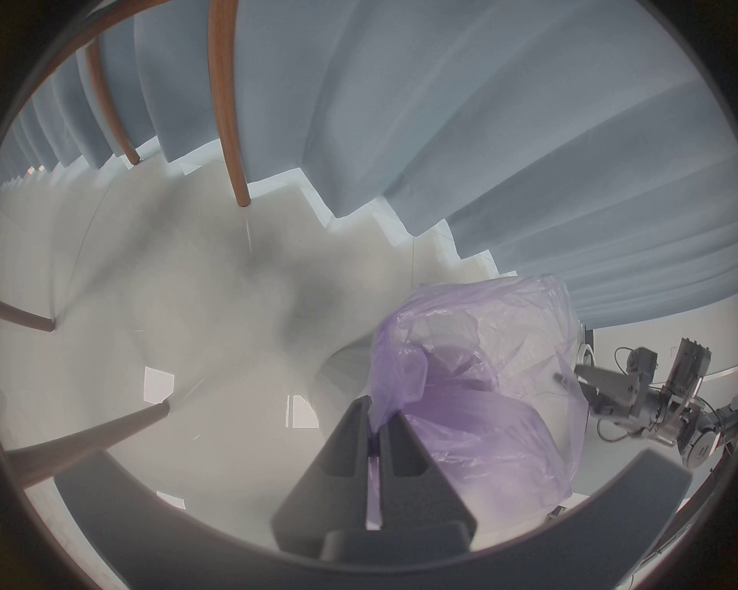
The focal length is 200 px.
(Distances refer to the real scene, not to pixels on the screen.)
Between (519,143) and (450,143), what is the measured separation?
0.366 feet

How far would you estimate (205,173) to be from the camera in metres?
0.310

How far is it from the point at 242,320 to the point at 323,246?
212mm

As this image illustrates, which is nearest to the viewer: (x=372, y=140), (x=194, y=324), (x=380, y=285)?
(x=372, y=140)

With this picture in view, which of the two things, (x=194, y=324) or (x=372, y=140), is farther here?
(x=194, y=324)

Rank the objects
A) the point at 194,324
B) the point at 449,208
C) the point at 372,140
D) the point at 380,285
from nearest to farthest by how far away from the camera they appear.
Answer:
the point at 372,140 < the point at 194,324 < the point at 449,208 < the point at 380,285

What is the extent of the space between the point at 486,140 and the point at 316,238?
35.0 centimetres

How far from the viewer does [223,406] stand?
0.264 meters

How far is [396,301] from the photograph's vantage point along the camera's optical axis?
17.90 inches

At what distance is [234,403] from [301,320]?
0.193 metres

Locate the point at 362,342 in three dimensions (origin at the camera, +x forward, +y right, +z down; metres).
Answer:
(0.404, -0.014, 0.097)

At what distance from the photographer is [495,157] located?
0.731 feet

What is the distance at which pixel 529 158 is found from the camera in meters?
0.192

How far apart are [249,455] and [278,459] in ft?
0.171

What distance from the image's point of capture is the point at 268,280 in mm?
344

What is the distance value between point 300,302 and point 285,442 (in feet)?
0.862

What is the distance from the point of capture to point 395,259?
1.553 feet

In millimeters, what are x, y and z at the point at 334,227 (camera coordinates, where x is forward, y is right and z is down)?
(420, -76, -148)

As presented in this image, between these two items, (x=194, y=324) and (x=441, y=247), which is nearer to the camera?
(x=194, y=324)

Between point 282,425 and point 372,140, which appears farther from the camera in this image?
point 282,425

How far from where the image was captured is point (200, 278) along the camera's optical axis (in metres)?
0.289

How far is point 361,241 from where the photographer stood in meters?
0.442

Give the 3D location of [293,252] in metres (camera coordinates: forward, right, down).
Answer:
(0.373, -0.149, -0.084)
